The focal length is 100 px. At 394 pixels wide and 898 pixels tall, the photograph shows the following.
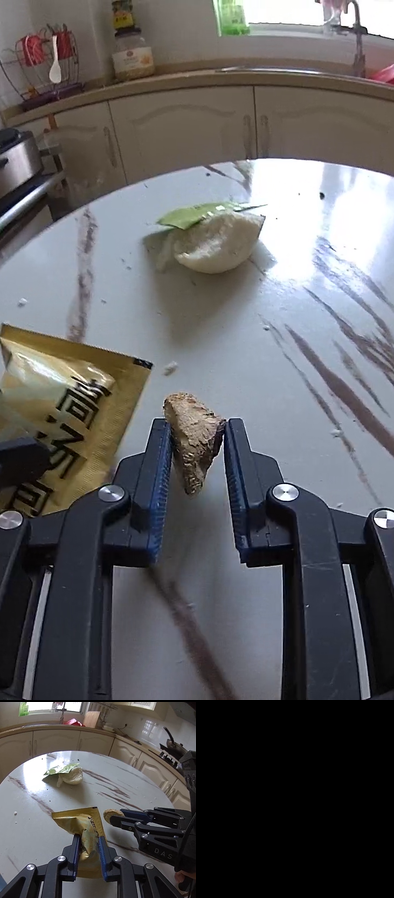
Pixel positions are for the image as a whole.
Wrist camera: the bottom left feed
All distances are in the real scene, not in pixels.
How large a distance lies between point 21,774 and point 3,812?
144 millimetres

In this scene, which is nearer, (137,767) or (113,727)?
(137,767)

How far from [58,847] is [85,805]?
0.334 ft

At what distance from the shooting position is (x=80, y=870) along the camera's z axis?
90 mm

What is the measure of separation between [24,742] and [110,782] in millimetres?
793

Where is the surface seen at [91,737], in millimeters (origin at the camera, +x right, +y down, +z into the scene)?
(-46, -624, 926)

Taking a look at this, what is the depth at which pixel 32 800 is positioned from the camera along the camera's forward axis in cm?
18.7

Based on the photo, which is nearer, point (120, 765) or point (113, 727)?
point (120, 765)

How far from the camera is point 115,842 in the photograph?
0.171 meters

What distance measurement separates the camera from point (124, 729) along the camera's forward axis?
1.538 metres

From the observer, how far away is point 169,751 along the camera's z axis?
2.395ft

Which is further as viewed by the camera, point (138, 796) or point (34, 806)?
point (138, 796)

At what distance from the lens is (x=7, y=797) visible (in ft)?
0.564

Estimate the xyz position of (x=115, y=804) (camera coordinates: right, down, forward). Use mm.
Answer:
(40, 10, 243)

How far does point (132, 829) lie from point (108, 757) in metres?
0.438

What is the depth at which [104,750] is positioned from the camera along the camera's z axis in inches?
44.28

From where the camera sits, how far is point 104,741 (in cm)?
103.0
